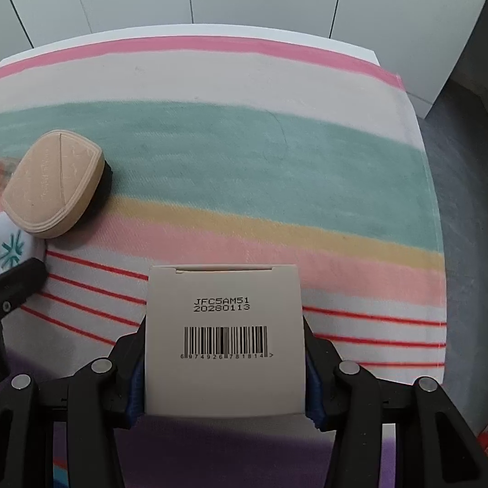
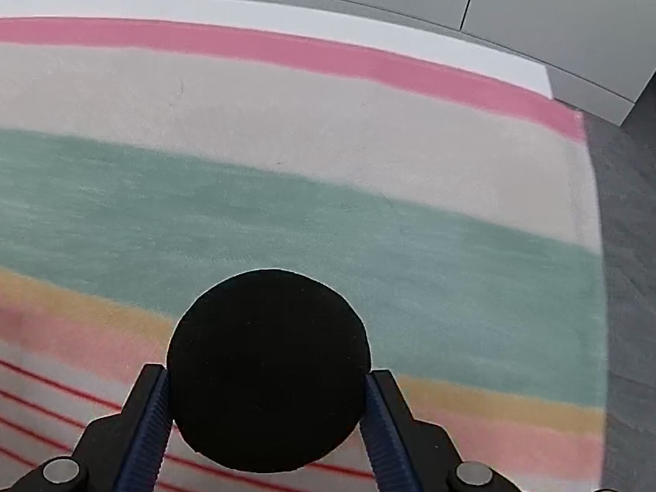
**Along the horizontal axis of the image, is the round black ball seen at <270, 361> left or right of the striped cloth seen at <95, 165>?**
right

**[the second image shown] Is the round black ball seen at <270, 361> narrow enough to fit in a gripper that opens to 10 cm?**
yes

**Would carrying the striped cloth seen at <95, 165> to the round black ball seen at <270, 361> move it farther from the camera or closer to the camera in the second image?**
closer

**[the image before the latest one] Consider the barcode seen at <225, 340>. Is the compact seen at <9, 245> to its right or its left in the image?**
left

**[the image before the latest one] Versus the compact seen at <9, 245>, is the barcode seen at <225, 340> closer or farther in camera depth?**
closer

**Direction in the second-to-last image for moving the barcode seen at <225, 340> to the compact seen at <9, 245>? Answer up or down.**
up

